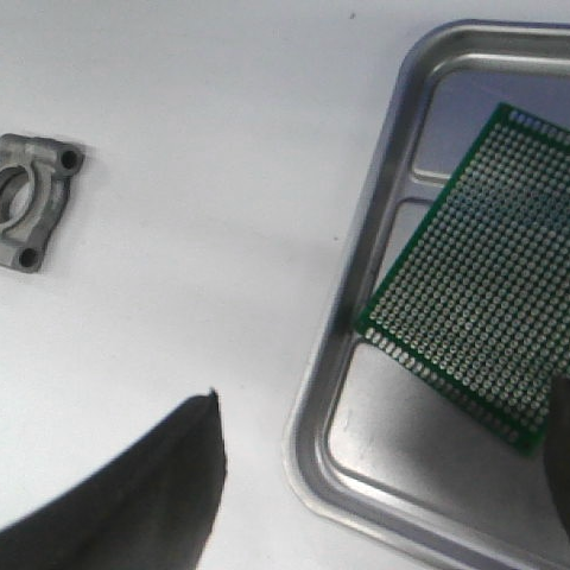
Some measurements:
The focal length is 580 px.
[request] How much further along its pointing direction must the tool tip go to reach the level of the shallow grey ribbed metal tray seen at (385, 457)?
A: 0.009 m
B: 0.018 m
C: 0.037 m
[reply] C
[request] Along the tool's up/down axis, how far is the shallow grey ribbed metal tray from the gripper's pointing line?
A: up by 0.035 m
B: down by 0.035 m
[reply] B
